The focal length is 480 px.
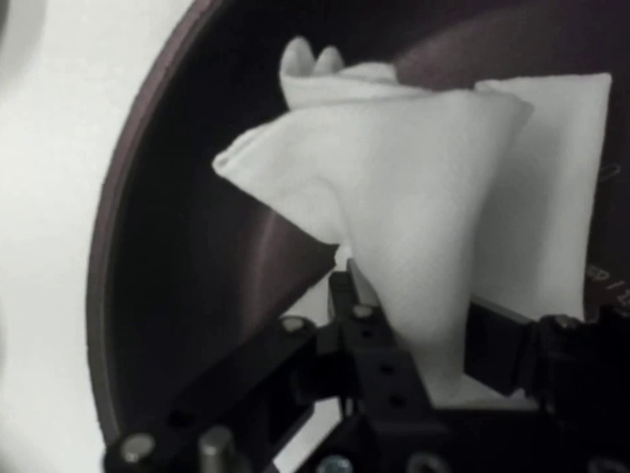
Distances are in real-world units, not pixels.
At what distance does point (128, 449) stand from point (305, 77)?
0.116 metres

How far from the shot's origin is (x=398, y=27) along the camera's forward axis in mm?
166

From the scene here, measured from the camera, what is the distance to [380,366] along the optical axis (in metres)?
0.097

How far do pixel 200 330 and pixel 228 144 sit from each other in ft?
0.226

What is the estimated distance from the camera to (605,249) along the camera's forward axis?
0.177 metres

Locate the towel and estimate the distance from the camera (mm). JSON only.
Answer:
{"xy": [420, 190], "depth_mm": 128}

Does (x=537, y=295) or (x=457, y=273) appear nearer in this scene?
(x=457, y=273)

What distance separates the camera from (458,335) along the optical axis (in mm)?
133

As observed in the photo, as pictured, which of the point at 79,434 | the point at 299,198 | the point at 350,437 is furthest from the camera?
the point at 79,434

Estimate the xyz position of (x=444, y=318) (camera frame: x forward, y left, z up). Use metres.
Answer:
(0.129, -0.034, -0.022)

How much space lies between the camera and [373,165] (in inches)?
5.24

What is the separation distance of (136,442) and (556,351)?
0.285 feet

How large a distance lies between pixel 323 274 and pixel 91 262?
0.085 m

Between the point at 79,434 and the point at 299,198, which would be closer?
the point at 299,198

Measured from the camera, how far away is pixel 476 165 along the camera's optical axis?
0.127 meters

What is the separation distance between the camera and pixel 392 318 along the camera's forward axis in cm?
13.0

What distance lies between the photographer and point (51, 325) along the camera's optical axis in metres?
0.233

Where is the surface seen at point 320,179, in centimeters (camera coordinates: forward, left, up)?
(14.6, -0.2, 1.7)
